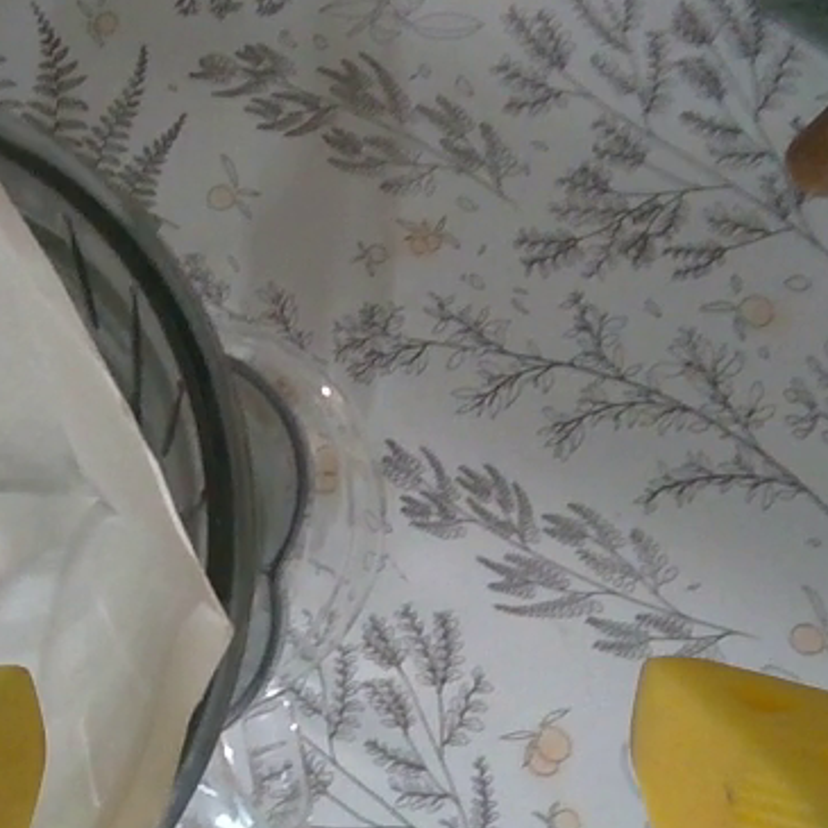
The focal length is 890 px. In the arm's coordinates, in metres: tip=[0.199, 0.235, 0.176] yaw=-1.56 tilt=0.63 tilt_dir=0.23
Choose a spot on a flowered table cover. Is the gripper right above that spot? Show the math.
Flowered table cover: at (443, 89)
Where the gripper would land: (423, 587)
Offset right in the picture: about 0.013 m
Offset up in the picture: about 0.148 m
Picture right, in the arm's axes = (cos(yaw), sin(yaw)) = (cos(-1.56), sin(-1.56)) = (0.011, -1.000)
Picture up, in the arm's axes = (-sin(yaw), cos(yaw)) = (1.000, 0.011)
Move = offset right * picture right + offset up * picture up = 0.013 * (0.011, -1.000) + 0.148 * (1.000, 0.011) = (0.148, -0.011) m
Target = tip + move = (0.199, 0.235) + (0.148, -0.011) = (0.347, 0.224) m
Length of the move = sqrt(0.148^2 + (-0.011)^2) = 0.148 m
Lined up (within 0.02 m)? 0.148 >= 0.02, so no
